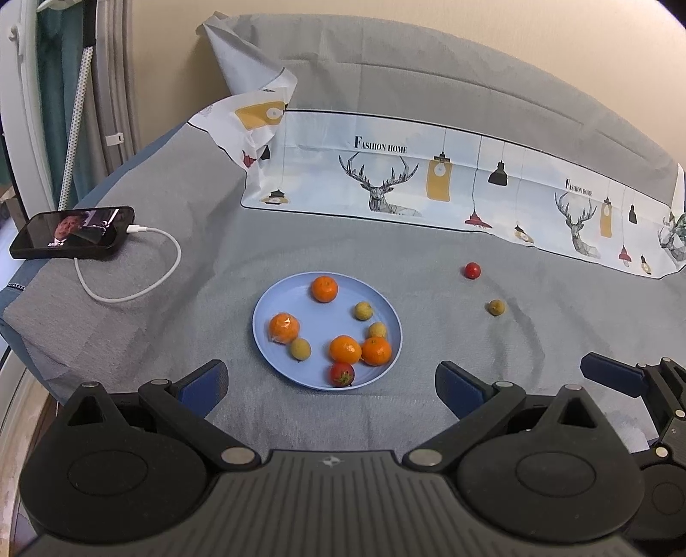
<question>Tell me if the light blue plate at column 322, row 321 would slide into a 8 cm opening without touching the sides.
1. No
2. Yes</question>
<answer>1.</answer>
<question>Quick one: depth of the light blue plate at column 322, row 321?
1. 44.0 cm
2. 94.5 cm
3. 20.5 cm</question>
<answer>1.</answer>
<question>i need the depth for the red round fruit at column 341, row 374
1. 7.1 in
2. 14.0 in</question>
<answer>2.</answer>
